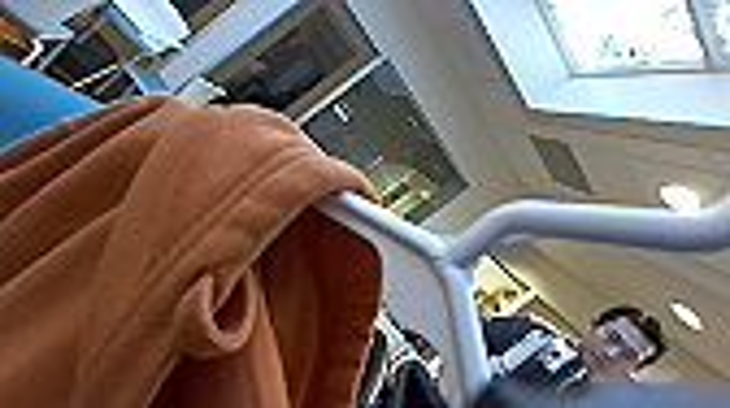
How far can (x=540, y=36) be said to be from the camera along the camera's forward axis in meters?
3.430

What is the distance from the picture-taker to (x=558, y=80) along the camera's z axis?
3.515 m

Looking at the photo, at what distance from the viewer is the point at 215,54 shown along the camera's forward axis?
330.1 centimetres
